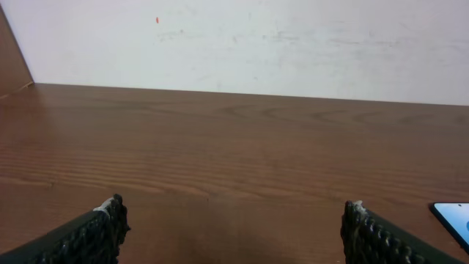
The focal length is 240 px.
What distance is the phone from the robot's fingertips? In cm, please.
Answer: 34.4
